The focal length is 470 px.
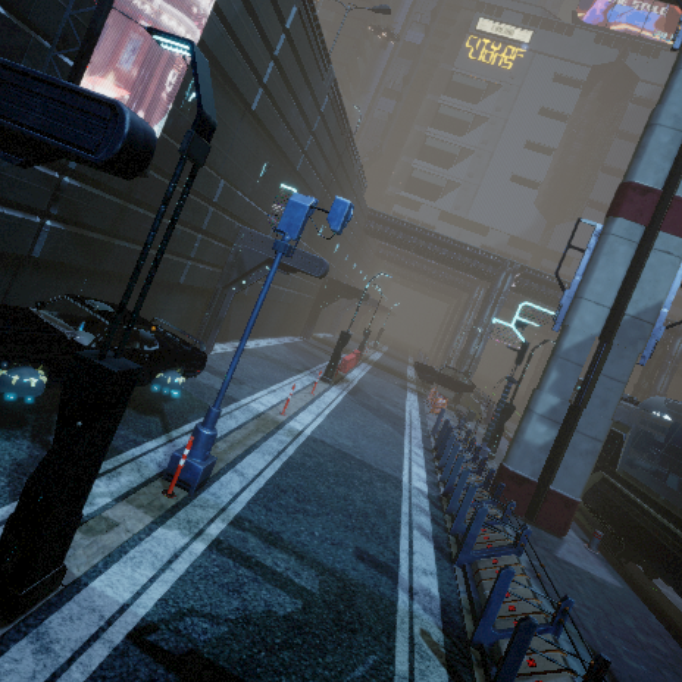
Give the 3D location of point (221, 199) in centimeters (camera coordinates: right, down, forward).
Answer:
(-392, -463, 1467)

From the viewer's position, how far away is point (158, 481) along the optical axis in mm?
7787

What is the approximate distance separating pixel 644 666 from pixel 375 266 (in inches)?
2193

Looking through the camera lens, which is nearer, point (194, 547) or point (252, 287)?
point (194, 547)

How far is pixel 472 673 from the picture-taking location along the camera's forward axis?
6.87 metres

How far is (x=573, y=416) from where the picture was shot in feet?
45.8

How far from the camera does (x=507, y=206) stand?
77.8 m

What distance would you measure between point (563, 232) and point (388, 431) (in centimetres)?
7102

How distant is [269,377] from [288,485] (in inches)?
345

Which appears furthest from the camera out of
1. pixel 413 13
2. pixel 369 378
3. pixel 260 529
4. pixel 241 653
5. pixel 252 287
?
pixel 413 13

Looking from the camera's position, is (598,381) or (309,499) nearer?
(309,499)

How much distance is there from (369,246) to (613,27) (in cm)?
6270

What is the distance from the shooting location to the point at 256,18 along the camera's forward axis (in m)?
12.1

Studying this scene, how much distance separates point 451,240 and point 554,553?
31334mm

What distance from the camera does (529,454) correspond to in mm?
14304

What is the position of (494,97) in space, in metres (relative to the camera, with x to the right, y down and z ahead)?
(25.92, -41.44, 77.30)

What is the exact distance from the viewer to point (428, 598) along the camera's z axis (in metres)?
8.15

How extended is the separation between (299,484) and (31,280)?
690 cm

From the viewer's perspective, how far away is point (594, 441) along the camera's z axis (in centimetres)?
1404

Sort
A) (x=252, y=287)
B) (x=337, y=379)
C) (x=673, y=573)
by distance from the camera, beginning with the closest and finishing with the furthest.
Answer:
(x=673, y=573) → (x=252, y=287) → (x=337, y=379)

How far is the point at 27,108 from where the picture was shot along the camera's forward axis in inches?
189

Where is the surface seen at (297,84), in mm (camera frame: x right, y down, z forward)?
(-1614, -9443, 16296)
